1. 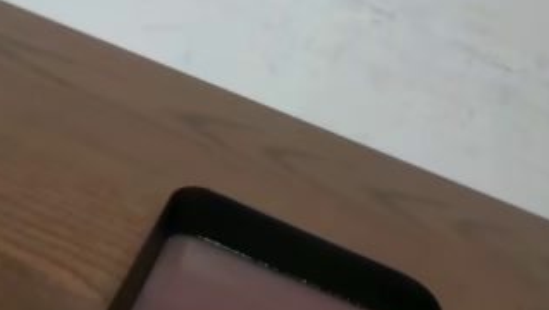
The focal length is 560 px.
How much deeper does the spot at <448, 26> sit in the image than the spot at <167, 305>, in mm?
263 millimeters
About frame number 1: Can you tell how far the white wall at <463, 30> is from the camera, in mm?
582 millimeters
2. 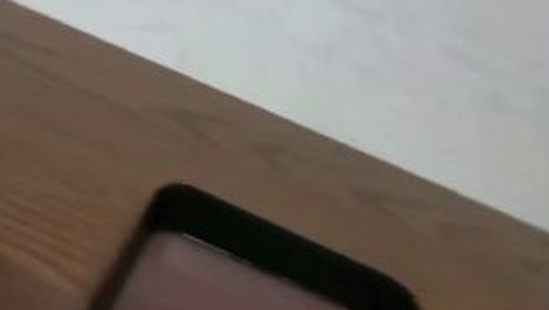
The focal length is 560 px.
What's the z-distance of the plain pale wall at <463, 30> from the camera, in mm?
585 millimeters
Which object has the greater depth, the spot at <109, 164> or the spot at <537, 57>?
the spot at <537, 57>
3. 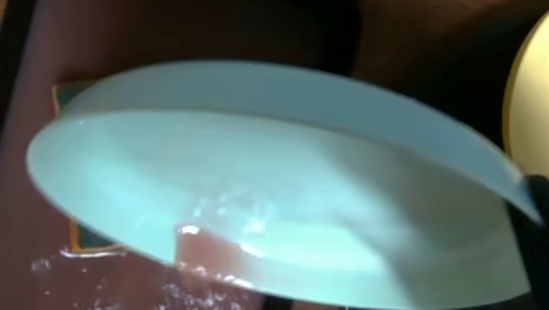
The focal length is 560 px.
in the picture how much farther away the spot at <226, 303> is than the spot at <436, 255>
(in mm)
108 millimeters
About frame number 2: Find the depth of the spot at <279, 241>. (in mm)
370 millimeters
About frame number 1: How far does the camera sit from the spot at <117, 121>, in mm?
475 millimeters
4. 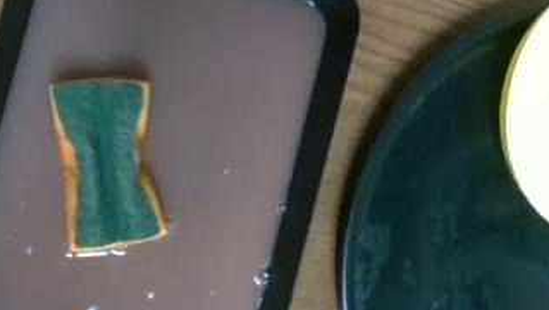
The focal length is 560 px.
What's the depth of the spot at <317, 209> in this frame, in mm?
363 millimeters
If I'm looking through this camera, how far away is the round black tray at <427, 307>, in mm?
382 millimeters
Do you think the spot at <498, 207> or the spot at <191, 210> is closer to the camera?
the spot at <191, 210>
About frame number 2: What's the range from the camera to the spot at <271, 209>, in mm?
465 millimeters
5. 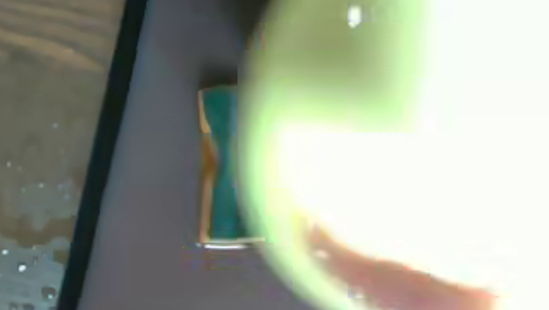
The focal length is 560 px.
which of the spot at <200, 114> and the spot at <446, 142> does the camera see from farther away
the spot at <200, 114>
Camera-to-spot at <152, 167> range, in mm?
342 millimeters
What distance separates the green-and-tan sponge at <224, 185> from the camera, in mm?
324 millimeters
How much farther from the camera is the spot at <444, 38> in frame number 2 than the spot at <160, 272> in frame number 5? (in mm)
251 millimeters
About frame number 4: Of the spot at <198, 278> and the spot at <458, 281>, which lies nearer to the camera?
the spot at <198, 278>
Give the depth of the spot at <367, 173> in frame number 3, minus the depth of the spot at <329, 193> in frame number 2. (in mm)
-327 millimeters
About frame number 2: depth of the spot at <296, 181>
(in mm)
525 millimeters
